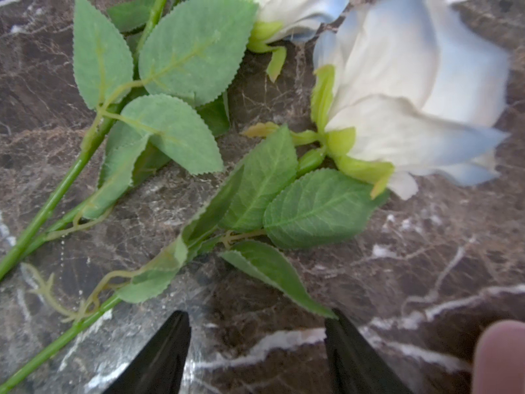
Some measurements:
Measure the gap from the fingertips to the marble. 10.7 cm.
